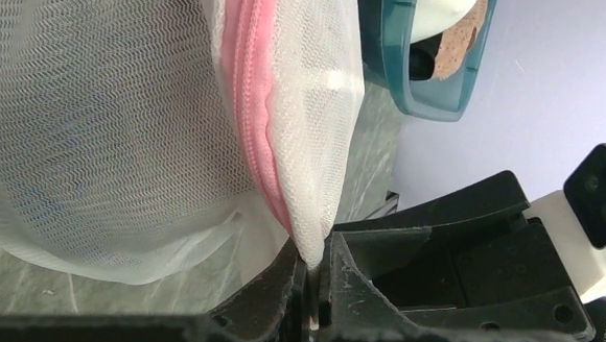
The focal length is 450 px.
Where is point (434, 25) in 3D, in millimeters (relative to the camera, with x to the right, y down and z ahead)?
(117, -129, 395)

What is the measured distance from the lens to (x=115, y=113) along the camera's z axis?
0.122 metres

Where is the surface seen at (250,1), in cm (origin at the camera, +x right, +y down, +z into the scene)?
(-1.1, -3.5, 9.6)

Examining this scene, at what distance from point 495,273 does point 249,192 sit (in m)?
0.152

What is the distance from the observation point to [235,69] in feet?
0.321

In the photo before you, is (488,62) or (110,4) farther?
(488,62)

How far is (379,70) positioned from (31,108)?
278mm

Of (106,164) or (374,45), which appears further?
(374,45)

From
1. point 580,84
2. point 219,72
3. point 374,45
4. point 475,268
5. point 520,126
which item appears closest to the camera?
point 219,72

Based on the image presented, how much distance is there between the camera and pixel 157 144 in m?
0.125

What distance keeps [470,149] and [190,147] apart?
0.611 meters

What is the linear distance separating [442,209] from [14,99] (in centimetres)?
18.3

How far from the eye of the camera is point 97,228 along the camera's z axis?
0.138 metres

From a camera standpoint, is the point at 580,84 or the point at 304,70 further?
the point at 580,84

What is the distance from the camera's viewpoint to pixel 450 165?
68.5 centimetres

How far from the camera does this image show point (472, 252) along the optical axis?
0.230 meters

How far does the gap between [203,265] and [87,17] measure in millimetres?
236

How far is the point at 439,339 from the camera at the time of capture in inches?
1.27

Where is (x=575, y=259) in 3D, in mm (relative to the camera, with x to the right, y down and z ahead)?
(137, 44, 214)

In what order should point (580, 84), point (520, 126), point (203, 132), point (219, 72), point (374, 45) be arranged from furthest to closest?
1. point (520, 126)
2. point (580, 84)
3. point (374, 45)
4. point (203, 132)
5. point (219, 72)

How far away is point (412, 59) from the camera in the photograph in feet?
1.375

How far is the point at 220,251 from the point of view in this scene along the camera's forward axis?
0.341m

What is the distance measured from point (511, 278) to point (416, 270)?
0.049m
